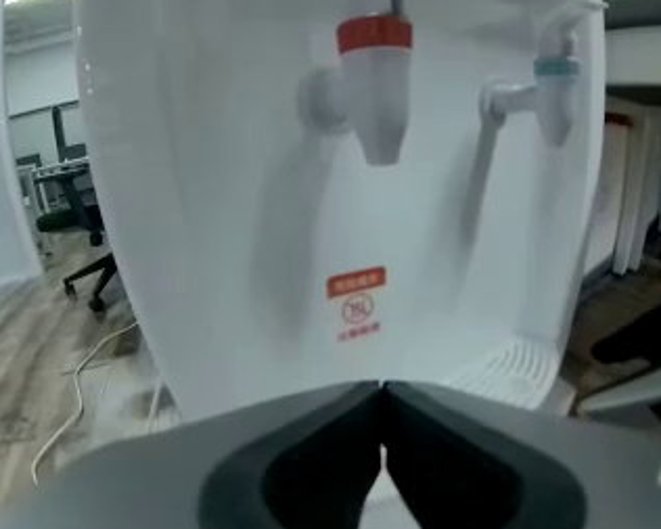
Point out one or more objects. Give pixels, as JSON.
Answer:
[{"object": "white water dispenser", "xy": [323, 67]}]

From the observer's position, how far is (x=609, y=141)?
29.89 inches

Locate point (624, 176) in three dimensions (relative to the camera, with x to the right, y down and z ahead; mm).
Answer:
(1137, -315, 885)

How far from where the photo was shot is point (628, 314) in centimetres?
82.4

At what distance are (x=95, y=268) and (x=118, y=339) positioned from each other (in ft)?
1.84

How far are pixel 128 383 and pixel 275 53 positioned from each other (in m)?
1.04

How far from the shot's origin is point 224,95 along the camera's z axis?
0.347ft

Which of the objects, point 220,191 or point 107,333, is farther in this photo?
point 107,333

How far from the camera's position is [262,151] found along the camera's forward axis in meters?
0.12

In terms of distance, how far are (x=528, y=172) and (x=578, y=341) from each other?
2.961 feet

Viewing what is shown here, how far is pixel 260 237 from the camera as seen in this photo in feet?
0.44

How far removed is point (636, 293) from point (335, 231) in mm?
1417

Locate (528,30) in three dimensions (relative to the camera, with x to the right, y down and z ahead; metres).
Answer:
(0.124, -0.148, 0.143)

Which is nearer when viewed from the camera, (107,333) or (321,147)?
(321,147)

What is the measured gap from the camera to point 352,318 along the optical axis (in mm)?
172

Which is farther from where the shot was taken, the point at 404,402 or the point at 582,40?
the point at 582,40

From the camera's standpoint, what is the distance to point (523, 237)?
0.697 ft

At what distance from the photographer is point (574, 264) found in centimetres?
21.2
